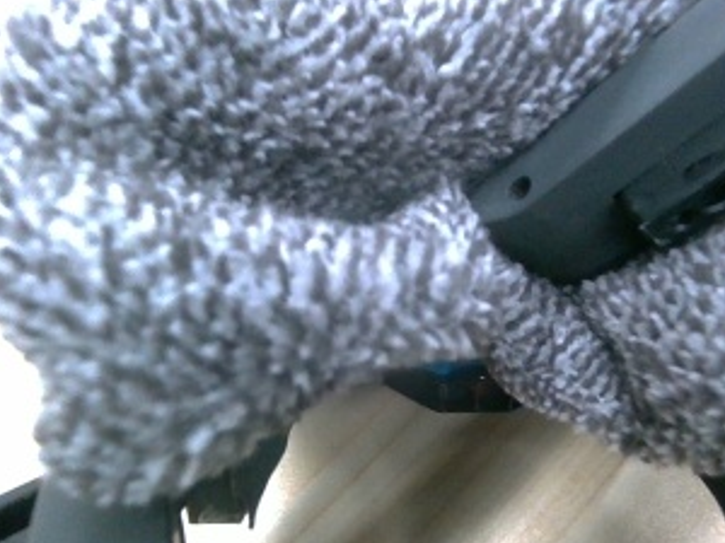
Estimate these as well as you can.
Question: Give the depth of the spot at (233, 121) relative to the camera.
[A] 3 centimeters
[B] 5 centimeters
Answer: [B] 5 centimeters

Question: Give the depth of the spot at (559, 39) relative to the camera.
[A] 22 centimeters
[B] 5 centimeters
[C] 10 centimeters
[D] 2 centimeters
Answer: [B] 5 centimeters

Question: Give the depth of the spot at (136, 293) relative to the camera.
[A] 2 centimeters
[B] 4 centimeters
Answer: [B] 4 centimeters

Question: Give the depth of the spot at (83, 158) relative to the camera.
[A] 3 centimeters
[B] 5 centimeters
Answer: [B] 5 centimeters

